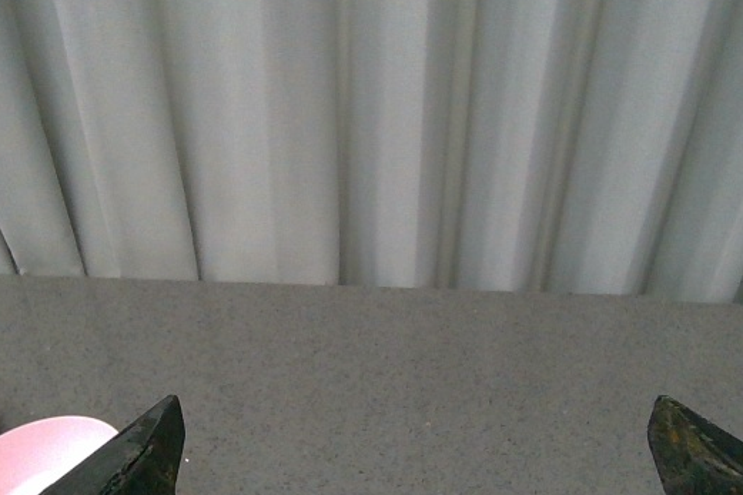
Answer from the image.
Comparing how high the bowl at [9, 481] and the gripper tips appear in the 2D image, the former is lower.
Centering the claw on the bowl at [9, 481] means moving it 26.7 cm to the left and 26.6 cm down.
